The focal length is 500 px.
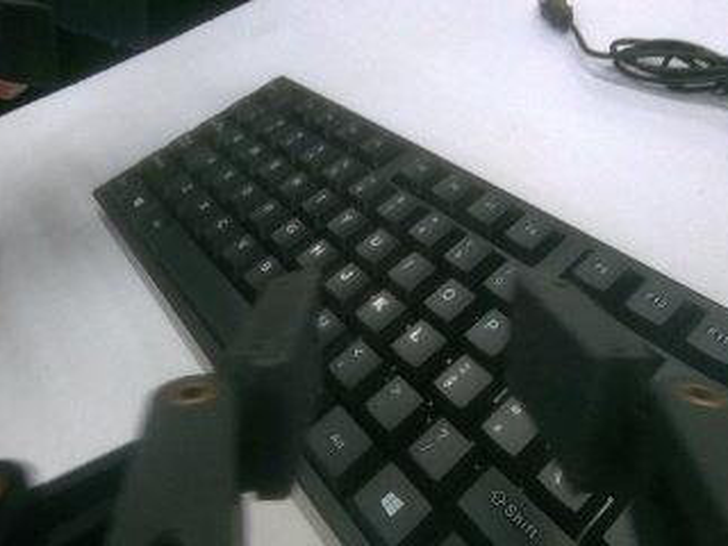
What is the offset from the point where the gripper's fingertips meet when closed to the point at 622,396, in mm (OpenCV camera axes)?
(26, 11, -43)

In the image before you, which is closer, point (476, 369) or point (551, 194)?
point (476, 369)

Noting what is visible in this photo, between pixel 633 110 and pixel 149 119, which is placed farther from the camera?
pixel 149 119

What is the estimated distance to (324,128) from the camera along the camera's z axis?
245 millimetres

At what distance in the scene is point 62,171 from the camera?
307 millimetres

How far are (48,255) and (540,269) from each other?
24.0 cm

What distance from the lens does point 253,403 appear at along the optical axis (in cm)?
6.8

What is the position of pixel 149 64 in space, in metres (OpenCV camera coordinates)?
(-0.168, -0.163, 0.388)

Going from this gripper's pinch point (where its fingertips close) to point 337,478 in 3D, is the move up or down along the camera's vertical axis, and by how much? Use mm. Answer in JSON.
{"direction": "down", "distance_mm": 51}

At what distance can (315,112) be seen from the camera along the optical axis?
25.7 cm

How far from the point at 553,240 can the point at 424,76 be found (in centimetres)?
17.1

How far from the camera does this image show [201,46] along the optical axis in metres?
0.391

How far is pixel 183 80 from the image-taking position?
35.9cm

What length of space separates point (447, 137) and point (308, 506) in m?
0.189

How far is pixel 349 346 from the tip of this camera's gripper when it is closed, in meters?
0.056

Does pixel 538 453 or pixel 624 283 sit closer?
pixel 538 453

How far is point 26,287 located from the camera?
0.802ft

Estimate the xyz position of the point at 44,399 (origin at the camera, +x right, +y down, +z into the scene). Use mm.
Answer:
(-128, 51, 199)

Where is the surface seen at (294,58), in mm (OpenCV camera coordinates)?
(-49, -152, 350)

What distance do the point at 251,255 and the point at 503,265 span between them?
3.86 inches

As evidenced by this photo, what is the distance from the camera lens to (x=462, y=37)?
1.070 ft

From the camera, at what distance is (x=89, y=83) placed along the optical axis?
38.4 centimetres

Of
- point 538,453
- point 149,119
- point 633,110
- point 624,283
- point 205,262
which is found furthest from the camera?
point 149,119

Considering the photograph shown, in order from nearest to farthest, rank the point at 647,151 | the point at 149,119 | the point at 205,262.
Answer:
the point at 205,262
the point at 647,151
the point at 149,119

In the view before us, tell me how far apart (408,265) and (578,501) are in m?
0.091

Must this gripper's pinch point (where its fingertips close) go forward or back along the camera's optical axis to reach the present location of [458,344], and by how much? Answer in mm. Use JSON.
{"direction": "forward", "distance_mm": 46}
